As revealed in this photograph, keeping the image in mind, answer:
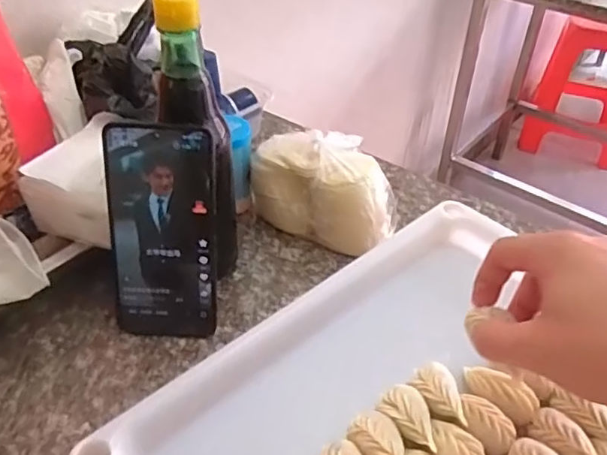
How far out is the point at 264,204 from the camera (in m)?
0.554

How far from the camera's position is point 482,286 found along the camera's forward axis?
36.6 cm

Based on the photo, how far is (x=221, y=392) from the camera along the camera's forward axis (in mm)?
383

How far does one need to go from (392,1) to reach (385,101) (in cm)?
24.7

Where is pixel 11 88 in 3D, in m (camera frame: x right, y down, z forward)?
(-0.232, -0.111, 0.457)

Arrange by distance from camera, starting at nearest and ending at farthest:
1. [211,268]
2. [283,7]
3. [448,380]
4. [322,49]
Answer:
[448,380] → [211,268] → [283,7] → [322,49]

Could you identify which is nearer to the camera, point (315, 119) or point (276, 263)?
point (276, 263)

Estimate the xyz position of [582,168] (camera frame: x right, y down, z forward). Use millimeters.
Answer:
(969, -205, 1964)

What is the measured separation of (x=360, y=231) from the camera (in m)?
0.515

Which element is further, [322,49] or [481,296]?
[322,49]

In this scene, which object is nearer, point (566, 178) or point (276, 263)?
point (276, 263)

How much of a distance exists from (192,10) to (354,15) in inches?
30.57

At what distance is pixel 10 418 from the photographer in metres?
0.398

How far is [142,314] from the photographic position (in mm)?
449

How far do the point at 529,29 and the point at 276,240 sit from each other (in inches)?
59.43

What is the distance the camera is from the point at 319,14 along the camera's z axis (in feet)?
3.278

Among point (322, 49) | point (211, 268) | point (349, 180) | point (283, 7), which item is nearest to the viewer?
point (211, 268)

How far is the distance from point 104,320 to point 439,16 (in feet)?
3.782

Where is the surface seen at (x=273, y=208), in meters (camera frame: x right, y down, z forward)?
(-0.029, -0.018, 0.547)

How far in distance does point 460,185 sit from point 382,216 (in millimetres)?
1307

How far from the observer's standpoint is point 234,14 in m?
0.839

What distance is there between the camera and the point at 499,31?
1719mm

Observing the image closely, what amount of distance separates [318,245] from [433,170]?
47.84 inches
